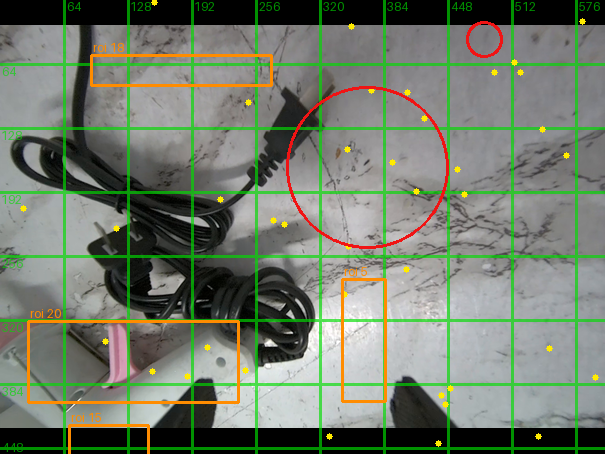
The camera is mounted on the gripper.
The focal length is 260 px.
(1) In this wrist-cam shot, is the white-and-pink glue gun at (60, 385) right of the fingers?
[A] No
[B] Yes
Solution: [A]
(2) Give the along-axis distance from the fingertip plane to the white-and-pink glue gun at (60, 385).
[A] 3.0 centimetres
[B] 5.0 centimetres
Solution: [B]
